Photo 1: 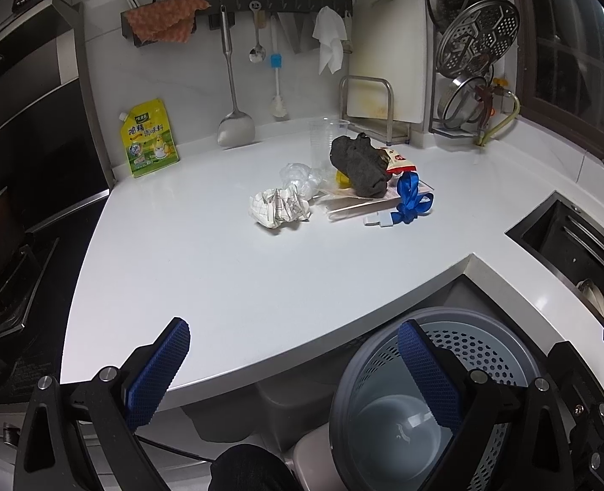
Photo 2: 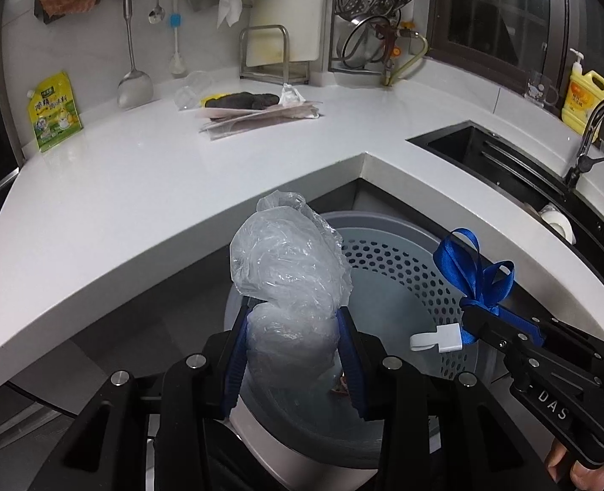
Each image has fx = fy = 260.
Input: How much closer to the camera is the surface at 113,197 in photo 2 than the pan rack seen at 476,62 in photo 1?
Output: 227 mm.
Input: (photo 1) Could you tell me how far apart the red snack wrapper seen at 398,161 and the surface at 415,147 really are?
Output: 329 mm.
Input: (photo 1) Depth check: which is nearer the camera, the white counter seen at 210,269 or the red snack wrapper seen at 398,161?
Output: The white counter.
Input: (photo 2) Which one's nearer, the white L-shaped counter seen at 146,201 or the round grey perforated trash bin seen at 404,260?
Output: The white L-shaped counter.
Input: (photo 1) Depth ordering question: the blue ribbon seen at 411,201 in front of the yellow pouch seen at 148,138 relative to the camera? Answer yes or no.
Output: Yes.
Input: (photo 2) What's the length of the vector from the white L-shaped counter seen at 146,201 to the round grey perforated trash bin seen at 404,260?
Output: 301 mm.
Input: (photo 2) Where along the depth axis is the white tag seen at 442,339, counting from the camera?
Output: 143 mm.
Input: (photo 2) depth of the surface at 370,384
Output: 70 mm.
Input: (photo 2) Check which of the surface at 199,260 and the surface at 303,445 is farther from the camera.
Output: The surface at 199,260.
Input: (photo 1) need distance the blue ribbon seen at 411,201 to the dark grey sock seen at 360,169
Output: 85 mm.
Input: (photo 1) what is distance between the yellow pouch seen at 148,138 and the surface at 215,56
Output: 260 mm.
